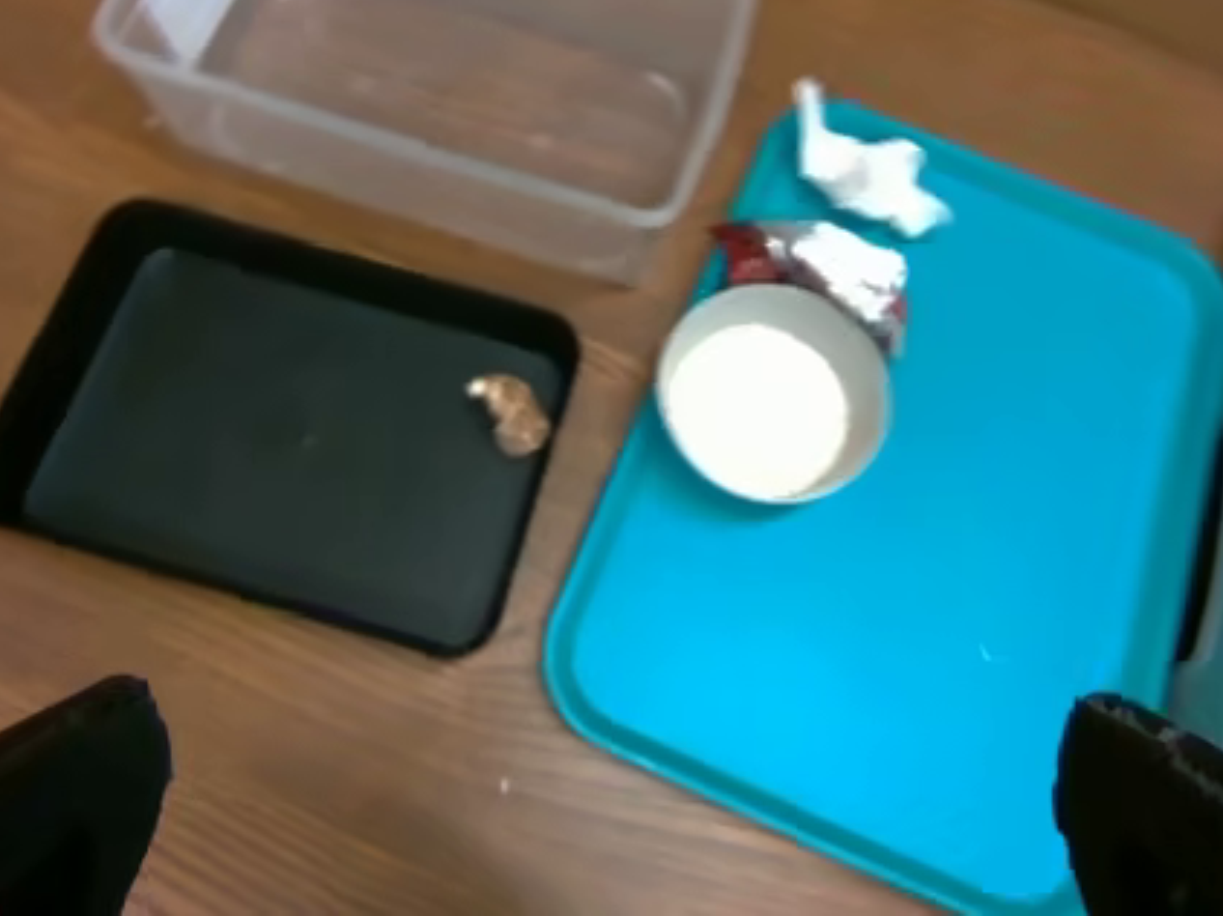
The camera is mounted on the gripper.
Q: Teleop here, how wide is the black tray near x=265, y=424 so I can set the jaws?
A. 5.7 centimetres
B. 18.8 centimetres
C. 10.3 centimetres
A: B. 18.8 centimetres
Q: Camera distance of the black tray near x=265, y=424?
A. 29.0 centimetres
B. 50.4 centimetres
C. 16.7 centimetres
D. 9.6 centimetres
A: B. 50.4 centimetres
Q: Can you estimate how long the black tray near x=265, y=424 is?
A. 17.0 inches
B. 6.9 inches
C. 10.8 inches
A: C. 10.8 inches
